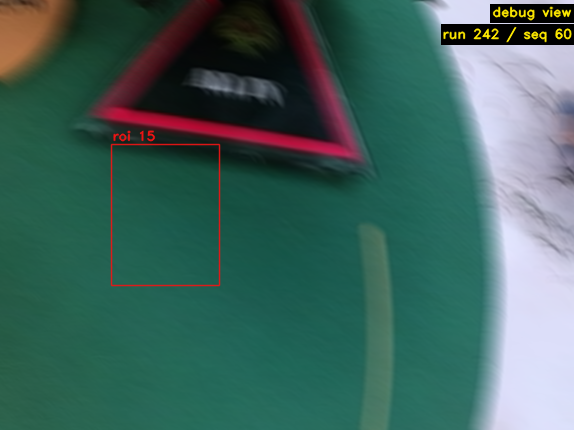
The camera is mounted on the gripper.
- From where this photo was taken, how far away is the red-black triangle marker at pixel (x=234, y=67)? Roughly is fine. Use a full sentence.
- The red-black triangle marker at pixel (x=234, y=67) is at a depth of 10 centimetres.
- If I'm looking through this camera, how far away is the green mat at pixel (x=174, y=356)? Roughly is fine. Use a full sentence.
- The camera depth at the green mat at pixel (x=174, y=356) is 11 centimetres.
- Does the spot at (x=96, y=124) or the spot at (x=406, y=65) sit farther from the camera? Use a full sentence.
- Depth comparison of the spot at (x=96, y=124) and the spot at (x=406, y=65): the farther is the spot at (x=406, y=65).
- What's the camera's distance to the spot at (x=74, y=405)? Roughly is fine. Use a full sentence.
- The distance between the lens and the spot at (x=74, y=405) is 11 centimetres.
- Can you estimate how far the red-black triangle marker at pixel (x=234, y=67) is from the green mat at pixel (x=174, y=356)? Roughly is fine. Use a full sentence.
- Measured point to point, the green mat at pixel (x=174, y=356) and the red-black triangle marker at pixel (x=234, y=67) are 7 centimetres apart.
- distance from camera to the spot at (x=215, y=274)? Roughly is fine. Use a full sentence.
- Judging by eye, the spot at (x=215, y=274) is 11 centimetres from the camera.
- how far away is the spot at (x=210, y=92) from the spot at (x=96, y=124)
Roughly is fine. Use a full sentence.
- The actual distance between the spot at (x=96, y=124) and the spot at (x=210, y=92) is close to 3 centimetres.
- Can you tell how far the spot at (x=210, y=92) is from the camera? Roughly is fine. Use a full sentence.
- The photo places the spot at (x=210, y=92) at a depth of 10 centimetres.
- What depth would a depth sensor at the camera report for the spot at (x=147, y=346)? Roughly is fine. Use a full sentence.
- Looking through the camera, the spot at (x=147, y=346) is about 11 centimetres away.
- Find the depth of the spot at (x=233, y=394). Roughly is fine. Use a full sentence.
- The spot at (x=233, y=394) lies at roughly 11 centimetres from the camera.
